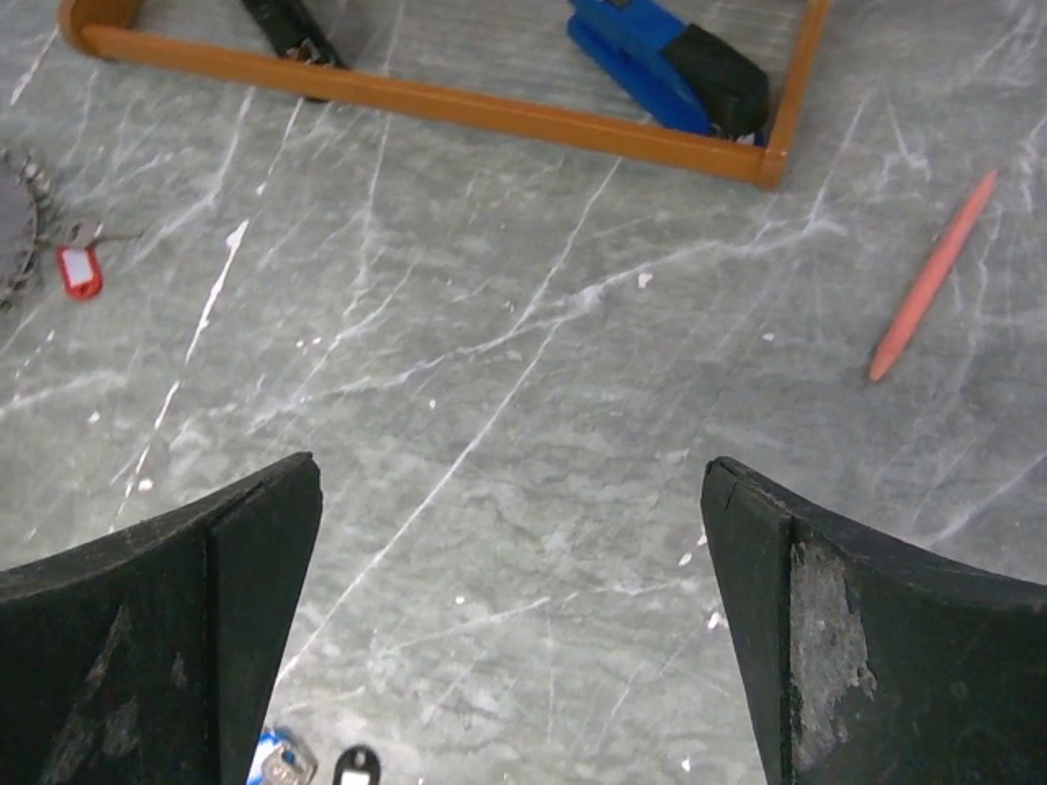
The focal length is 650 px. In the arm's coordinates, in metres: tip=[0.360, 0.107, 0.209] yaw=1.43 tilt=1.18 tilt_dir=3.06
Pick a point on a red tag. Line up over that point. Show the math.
Red tag: at (77, 262)
Where the gripper would land: (581, 528)
Gap right in the picture ≈ -0.334 m
Gap up in the picture ≈ 0.173 m
Picture right, in the arm's axes = (cos(yaw), sin(yaw)) = (cos(1.43), sin(1.43)) = (0.140, 0.990)
Picture up, in the arm's axes = (-sin(yaw), cos(yaw)) = (-0.990, 0.140)
Move = gap right * picture right + gap up * picture up = -0.334 * (0.140, 0.990) + 0.173 * (-0.990, 0.140) = (-0.218, -0.306) m
Goal = tip + move = (0.360, 0.107) + (-0.218, -0.306) = (0.142, -0.199) m
Distance to move = sqrt((-0.218)^2 + (-0.306)^2) = 0.376 m
Lined up to begin with (within 0.02 m)? 0.376 >= 0.02, so no
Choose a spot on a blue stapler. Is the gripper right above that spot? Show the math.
Blue stapler: at (681, 72)
Where the gripper would land: (581, 528)
Gap right in the picture ≈ 0.062 m
Gap up in the picture ≈ 0.239 m
Picture right, in the arm's axes = (cos(yaw), sin(yaw)) = (cos(1.43), sin(1.43)) = (0.140, 0.990)
Picture up, in the arm's axes = (-sin(yaw), cos(yaw)) = (-0.990, 0.140)
Move = gap right * picture right + gap up * picture up = 0.062 * (0.140, 0.990) + 0.239 * (-0.990, 0.140) = (-0.228, 0.095) m
Goal = tip + move = (0.360, 0.107) + (-0.228, 0.095) = (0.132, 0.202) m
Distance to move = sqrt((-0.228)^2 + 0.095^2) = 0.247 m
Lined up (within 0.02 m)? 0.247 >= 0.02, so no
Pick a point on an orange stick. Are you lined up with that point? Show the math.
Orange stick: at (925, 287)
Where the gripper would land: (581, 528)
Gap right in the picture ≈ 0.187 m
Gap up in the picture ≈ 0.126 m
Picture right, in the arm's axes = (cos(yaw), sin(yaw)) = (cos(1.43), sin(1.43)) = (0.140, 0.990)
Picture up, in the arm's axes = (-sin(yaw), cos(yaw)) = (-0.990, 0.140)
Move = gap right * picture right + gap up * picture up = 0.187 * (0.140, 0.990) + 0.126 * (-0.990, 0.140) = (-0.099, 0.203) m
Goal = tip + move = (0.360, 0.107) + (-0.099, 0.203) = (0.261, 0.310) m
Distance to move = sqrt((-0.099)^2 + 0.203^2) = 0.226 m
Lined up (within 0.02 m)? 0.226 >= 0.02, so no
